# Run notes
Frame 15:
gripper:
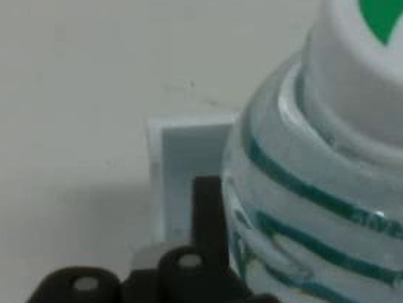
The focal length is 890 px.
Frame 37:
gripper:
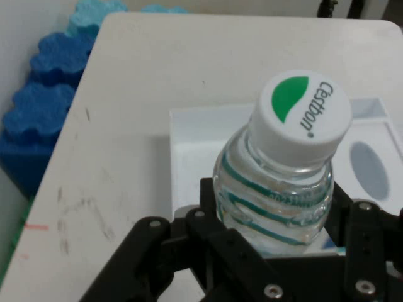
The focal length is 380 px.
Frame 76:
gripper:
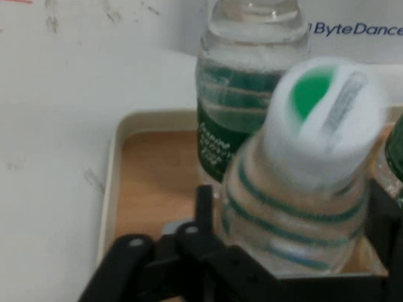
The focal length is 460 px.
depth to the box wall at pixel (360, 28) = 36.9 cm
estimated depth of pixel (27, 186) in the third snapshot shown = 33.8 cm
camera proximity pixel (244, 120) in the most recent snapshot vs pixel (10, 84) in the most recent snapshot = pixel (244, 120) in the most recent snapshot
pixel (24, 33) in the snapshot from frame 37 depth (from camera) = 77.1 cm
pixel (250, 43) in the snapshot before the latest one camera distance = 74.1 cm
